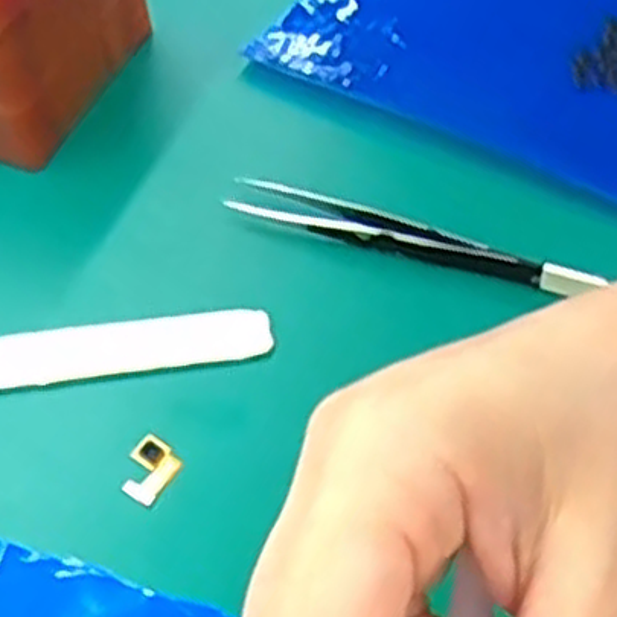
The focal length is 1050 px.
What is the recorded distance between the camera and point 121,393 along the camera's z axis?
322 mm

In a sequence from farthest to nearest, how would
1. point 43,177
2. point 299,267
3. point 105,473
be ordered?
1. point 43,177
2. point 299,267
3. point 105,473

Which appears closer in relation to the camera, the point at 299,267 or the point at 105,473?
the point at 105,473

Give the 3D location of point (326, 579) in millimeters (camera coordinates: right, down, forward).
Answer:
(3, 39, 152)

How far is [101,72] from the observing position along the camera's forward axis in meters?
0.401

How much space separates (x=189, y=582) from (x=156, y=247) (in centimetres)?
12.1

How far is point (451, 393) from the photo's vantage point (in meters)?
0.165

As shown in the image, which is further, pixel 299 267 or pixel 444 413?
pixel 299 267

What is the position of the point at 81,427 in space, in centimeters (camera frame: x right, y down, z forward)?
(-6.7, 3.5, 31.6)

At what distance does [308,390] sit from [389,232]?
62mm

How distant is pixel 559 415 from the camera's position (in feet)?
0.540

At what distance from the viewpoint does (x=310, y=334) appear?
0.330 m

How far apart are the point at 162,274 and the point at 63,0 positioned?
10.1 cm

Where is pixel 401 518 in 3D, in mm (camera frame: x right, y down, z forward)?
(14, 32, 156)

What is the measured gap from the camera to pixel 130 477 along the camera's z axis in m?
0.305

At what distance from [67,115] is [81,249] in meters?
0.058

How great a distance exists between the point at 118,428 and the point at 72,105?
137 mm

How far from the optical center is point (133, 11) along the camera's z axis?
0.409 m

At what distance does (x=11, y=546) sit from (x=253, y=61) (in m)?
0.202

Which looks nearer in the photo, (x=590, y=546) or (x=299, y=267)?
(x=590, y=546)

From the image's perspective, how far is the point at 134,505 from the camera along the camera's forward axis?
0.982 ft

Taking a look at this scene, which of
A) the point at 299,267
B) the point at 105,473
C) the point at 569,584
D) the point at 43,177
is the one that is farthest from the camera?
the point at 43,177

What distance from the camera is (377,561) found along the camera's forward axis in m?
0.154
